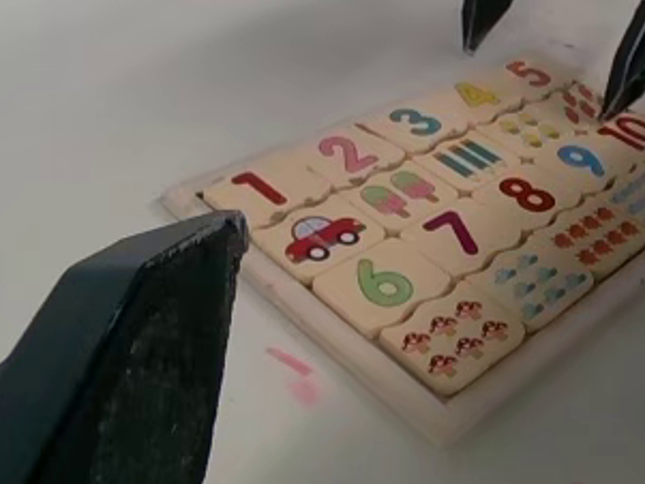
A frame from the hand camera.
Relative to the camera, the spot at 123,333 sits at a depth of 7 cm.
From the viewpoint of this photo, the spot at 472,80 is 36 cm away.
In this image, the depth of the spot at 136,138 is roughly 31 cm.
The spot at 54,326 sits 7 cm from the camera.
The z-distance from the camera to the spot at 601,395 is 23 cm.
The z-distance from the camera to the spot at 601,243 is 28 cm.
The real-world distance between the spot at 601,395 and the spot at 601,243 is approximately 6 cm.
